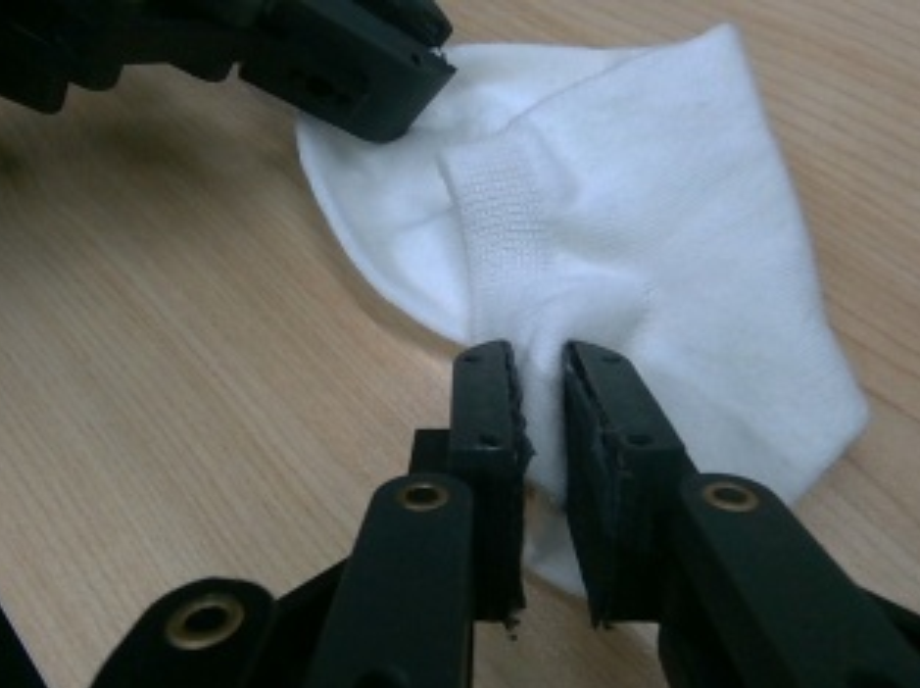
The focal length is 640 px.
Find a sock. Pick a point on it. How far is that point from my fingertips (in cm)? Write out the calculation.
Where the fingertips would meet: pixel (531, 389), depth ≈ 11.2 cm
Sock: pixel (653, 189), depth ≈ 10.4 cm
Ahead = object depth - fingertip depth = 10.4 - 11.2 = -0.8 cm
Right of the fingertips ≈ 1.9 cm
Down from the fingertips ≈ -3.3 cm
Total distance = √(ahead² + right² + down²) = √((-0.8)² + 1.9² + (-3.3)²) = 3.9 cm
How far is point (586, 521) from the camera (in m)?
0.083
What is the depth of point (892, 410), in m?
0.114
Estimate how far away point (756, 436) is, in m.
0.090
